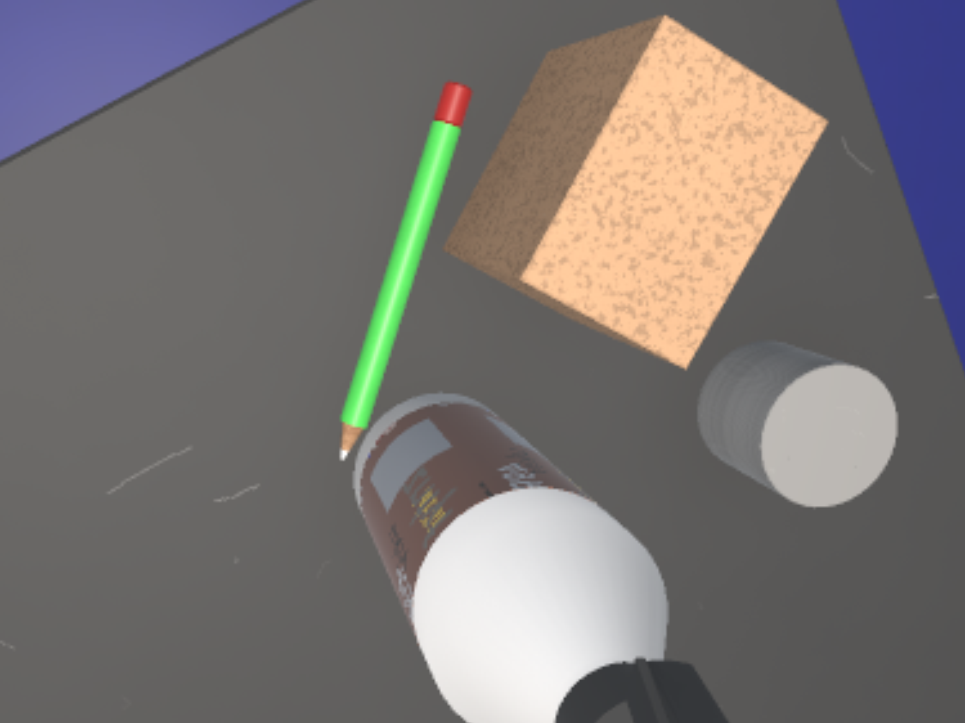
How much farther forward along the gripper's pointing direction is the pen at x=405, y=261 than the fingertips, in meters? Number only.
0.245
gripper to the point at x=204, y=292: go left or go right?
left
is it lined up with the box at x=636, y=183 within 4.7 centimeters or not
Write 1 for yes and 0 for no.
0
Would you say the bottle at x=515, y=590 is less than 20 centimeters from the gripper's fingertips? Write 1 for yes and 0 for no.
1
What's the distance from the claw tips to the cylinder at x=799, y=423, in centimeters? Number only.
30.1
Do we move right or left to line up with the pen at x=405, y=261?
right
